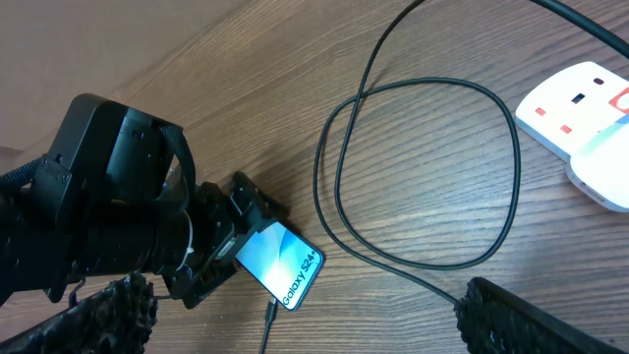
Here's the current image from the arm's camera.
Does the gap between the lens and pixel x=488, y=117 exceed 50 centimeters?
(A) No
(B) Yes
A

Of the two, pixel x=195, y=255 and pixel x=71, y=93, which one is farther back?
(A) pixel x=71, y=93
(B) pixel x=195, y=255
A

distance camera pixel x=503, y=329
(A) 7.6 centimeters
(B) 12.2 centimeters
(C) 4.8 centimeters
A

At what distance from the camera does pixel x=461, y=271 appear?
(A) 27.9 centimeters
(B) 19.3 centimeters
A

